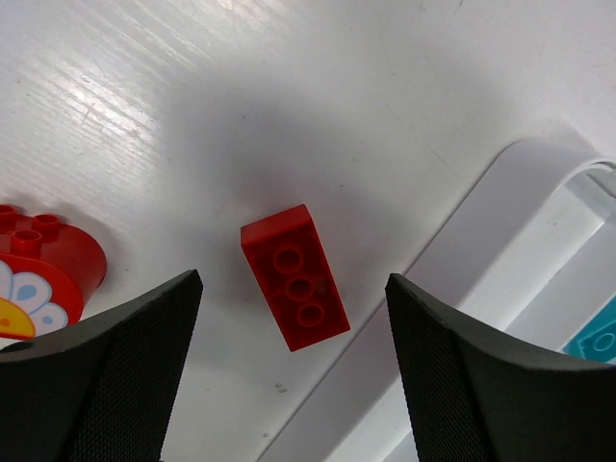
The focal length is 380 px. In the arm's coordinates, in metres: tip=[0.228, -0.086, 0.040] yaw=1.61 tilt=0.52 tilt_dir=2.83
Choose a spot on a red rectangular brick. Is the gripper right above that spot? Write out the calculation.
Red rectangular brick: at (294, 275)
Spot straight below the gripper: (287, 264)
Offset right in the image: about 0.004 m
Offset up in the image: about -0.006 m
Image right, in the arm's axes = (cos(yaw), sin(yaw)) = (cos(1.61), sin(1.61)) = (-0.039, 0.999)
Image up, in the arm's axes = (-sin(yaw), cos(yaw)) = (-0.999, -0.039)
Move = offset right * image right + offset up * image up = 0.004 * (-0.039, 0.999) + (-0.006) * (-0.999, -0.039) = (0.006, 0.004) m
Goal = tip + move = (0.228, -0.086) + (0.006, 0.004) = (0.234, -0.082) m
Length of the move = sqrt(0.006^2 + 0.004^2) = 0.007 m
Lined up (within 0.02 m)? 0.007 < 0.02, so yes
